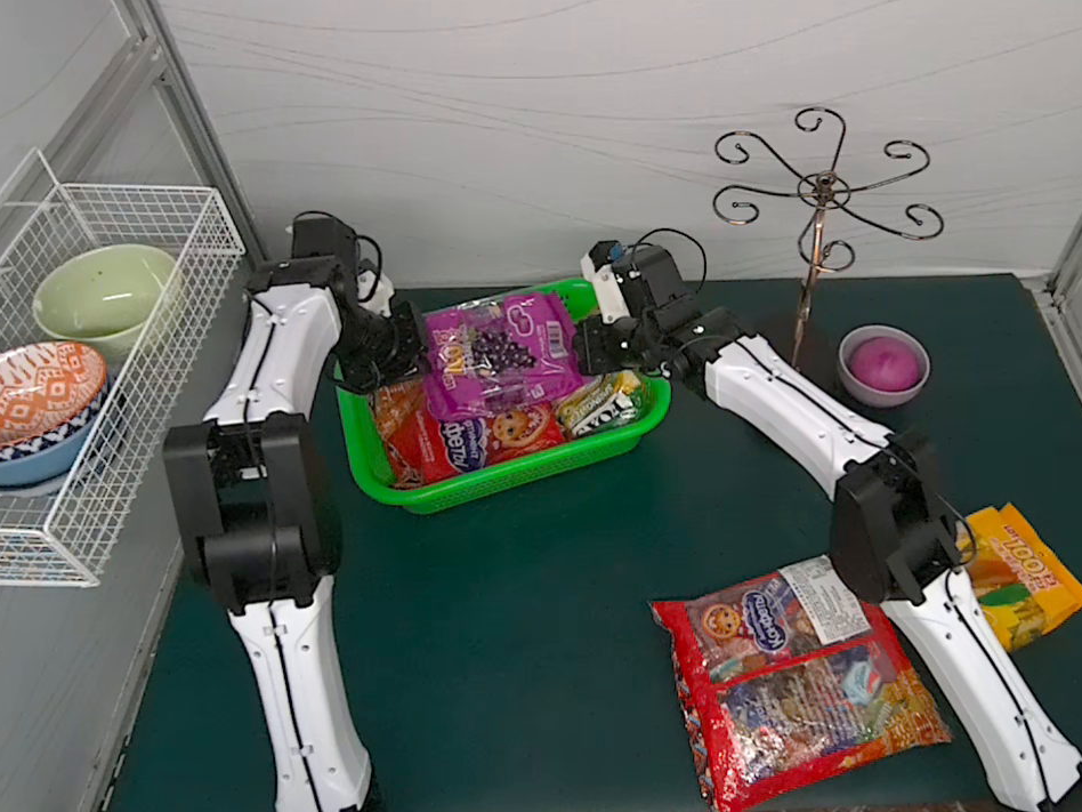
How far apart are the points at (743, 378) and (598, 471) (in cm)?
33.2
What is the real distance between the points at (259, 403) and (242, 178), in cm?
64.8
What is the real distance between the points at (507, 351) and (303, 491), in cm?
44.4
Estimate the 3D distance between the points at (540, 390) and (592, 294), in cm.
15.1
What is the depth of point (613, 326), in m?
0.931
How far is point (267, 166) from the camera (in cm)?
110.0
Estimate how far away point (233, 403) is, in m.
0.596
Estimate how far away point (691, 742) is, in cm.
81.7
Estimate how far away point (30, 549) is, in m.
0.562
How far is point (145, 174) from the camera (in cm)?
96.7
